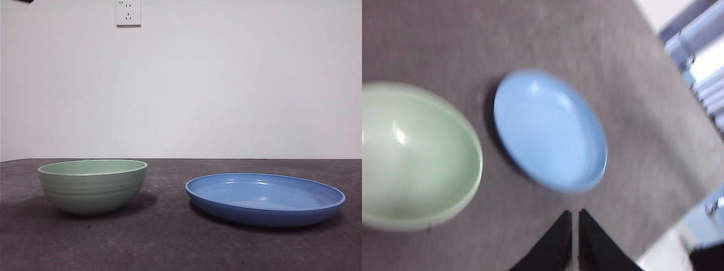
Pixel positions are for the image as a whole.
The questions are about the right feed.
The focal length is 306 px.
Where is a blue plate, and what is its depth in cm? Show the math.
Pixel: (549, 128)
Edge pixels: (503, 78), (595, 185)
Apparent span = sqrt((595 - 503)**2 + (185 - 78)**2) = 141 px
Actual span ~ 20.0 cm
Distance = focal length * actual span / apparent span = 306 * 20.0 / 141 = 43.4 cm
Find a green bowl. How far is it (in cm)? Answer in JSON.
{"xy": [412, 155], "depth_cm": 31.6}
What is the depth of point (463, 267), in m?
0.302
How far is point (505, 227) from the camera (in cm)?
35.0
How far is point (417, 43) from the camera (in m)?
0.391
